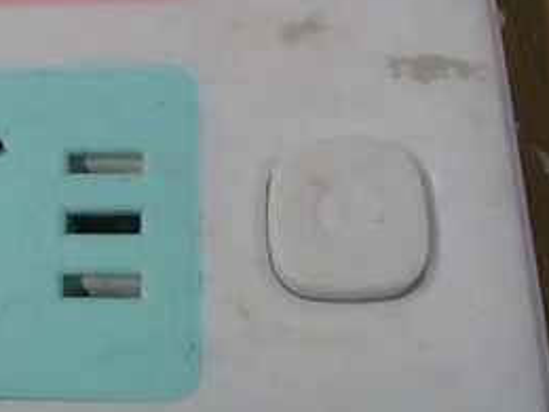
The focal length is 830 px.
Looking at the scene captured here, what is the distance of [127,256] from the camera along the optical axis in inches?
3.12

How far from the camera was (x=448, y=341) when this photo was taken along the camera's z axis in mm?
80

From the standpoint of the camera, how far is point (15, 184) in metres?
0.080

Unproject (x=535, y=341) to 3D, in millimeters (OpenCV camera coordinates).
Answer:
(23, 12, 82)

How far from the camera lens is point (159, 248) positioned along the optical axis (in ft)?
0.261

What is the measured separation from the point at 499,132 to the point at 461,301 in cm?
1.7

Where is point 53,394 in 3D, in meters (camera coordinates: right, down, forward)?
(-0.020, 0.017, 0.075)

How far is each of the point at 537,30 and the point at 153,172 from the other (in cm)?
6.8

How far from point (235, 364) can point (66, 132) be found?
0.028m

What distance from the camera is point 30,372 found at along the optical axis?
0.075 metres

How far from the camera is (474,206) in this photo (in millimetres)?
84

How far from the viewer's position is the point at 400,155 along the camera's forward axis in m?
0.084

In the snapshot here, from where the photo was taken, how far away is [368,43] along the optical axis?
8.7 centimetres

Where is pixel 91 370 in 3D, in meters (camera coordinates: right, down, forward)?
(-0.017, 0.015, 0.076)

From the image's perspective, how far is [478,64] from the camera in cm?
8.8

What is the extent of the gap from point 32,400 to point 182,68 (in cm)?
3.6

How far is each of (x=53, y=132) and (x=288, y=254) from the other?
26 millimetres
